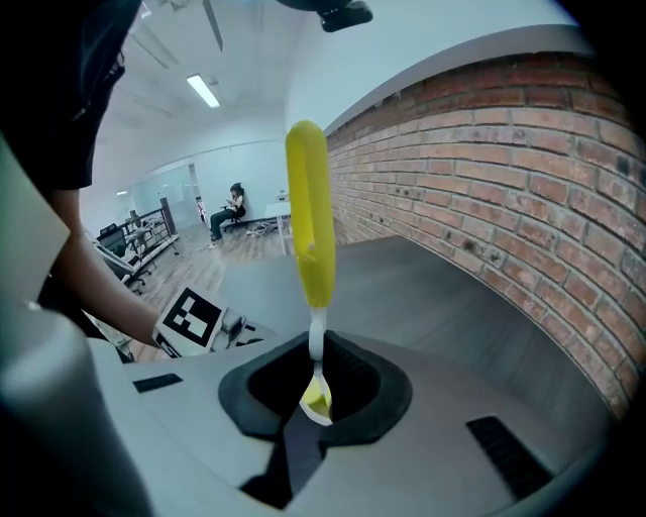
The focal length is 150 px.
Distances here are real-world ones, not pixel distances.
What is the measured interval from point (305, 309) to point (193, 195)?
495.9cm

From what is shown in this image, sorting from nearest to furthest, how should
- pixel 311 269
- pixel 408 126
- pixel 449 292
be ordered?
1. pixel 311 269
2. pixel 449 292
3. pixel 408 126

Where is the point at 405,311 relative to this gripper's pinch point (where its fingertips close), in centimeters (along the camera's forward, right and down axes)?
(21.2, 19.9, 7.5)

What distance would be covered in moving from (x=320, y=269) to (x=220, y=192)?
13.788 feet

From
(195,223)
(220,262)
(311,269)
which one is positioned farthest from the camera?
(195,223)

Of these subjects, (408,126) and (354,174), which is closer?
(408,126)

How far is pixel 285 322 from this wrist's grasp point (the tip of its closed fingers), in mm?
241

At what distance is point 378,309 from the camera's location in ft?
1.095

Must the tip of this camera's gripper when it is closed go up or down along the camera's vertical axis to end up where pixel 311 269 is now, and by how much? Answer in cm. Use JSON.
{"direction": "up", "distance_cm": 4.6}

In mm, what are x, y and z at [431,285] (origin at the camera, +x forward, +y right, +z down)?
(382, 314, 83)

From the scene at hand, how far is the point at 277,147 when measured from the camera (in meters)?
3.036

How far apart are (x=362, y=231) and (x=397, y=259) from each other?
577 millimetres

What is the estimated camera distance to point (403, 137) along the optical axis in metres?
0.531

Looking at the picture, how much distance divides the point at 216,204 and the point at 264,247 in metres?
2.194

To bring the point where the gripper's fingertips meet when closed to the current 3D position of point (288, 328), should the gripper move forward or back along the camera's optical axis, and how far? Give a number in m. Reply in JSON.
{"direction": "forward", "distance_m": 0.196}

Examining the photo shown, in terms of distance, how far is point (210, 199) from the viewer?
122.05 inches

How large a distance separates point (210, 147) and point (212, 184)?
2.907 feet

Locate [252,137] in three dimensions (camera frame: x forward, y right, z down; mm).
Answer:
(2799, -1619, -2745)

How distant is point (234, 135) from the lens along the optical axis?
2.665 m

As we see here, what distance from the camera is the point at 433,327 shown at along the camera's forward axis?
267 millimetres

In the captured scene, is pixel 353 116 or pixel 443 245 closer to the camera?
pixel 443 245

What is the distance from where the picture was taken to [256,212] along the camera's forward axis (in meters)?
3.543

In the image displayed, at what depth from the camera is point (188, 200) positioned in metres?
3.289

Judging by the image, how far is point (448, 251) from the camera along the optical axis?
18.60 inches

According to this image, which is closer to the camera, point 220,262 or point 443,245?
point 443,245

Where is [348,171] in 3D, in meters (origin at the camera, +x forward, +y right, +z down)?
(1.067, 0.197, -0.655)

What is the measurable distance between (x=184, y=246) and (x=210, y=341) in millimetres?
3974
